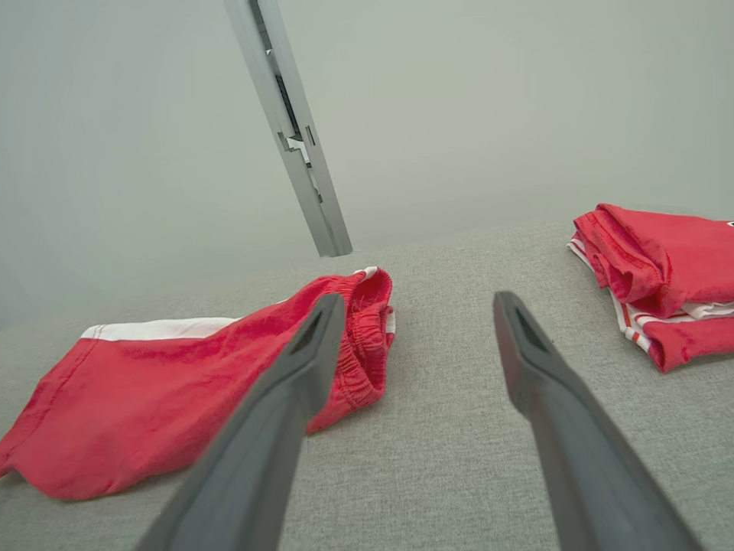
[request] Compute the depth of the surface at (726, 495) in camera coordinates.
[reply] About 15.8cm.
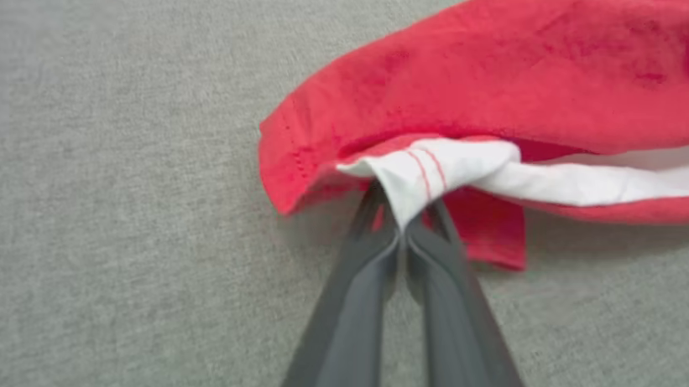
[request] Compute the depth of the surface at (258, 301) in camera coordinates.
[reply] About 13.2cm.
